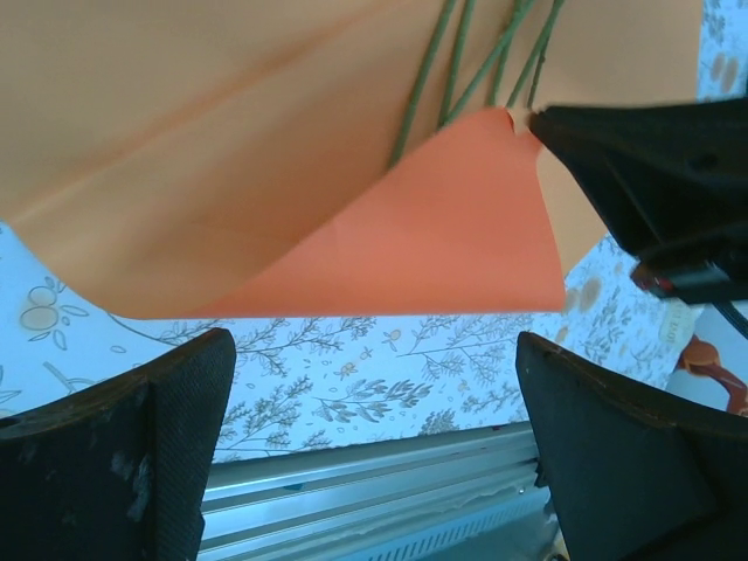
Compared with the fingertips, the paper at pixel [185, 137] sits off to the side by 8.5 cm to the left.
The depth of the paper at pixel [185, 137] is 20.5 cm.
